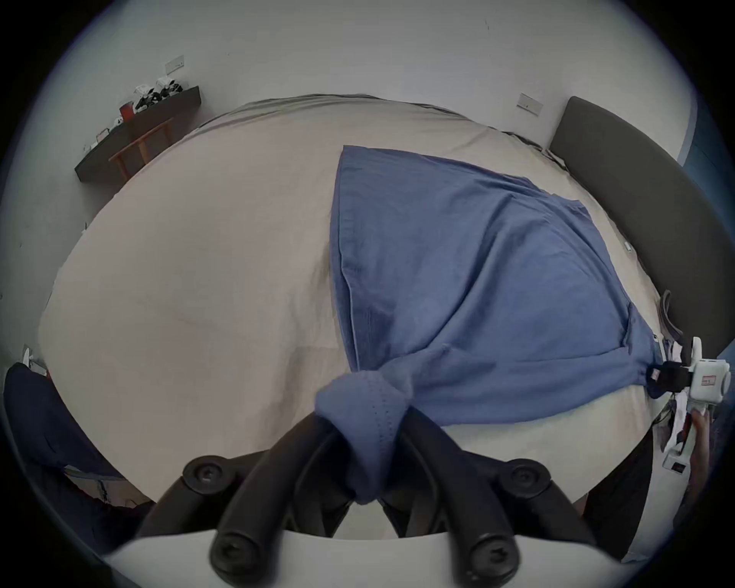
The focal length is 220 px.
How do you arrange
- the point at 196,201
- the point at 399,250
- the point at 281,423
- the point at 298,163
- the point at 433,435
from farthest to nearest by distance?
the point at 298,163, the point at 196,201, the point at 399,250, the point at 281,423, the point at 433,435

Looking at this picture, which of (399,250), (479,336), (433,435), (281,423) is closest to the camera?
(433,435)

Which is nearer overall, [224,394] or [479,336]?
[224,394]

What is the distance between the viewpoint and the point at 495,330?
0.623 ft

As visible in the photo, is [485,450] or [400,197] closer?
[485,450]

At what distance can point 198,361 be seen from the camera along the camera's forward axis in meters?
0.150

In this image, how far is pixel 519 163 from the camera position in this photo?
1.717 feet

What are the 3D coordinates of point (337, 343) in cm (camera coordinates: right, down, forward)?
(-2.5, 3.9, 17.4)

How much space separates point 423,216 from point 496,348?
18.3 centimetres

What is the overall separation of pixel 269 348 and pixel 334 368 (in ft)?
0.187

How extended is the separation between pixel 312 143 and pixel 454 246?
0.383m

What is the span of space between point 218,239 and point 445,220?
29.3 centimetres

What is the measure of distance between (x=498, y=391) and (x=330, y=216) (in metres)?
0.259

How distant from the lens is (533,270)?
239mm

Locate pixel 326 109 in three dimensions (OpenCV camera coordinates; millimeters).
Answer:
(-154, -700, 615)

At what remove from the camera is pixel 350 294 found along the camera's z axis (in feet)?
0.629

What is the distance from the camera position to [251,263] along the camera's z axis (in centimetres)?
20.8

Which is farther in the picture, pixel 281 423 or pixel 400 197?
pixel 400 197

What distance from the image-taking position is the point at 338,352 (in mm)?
170

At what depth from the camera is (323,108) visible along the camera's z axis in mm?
621

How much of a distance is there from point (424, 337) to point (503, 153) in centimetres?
76.5

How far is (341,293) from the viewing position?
0.195m

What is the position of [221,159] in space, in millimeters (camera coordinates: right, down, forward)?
(-333, -308, 356)
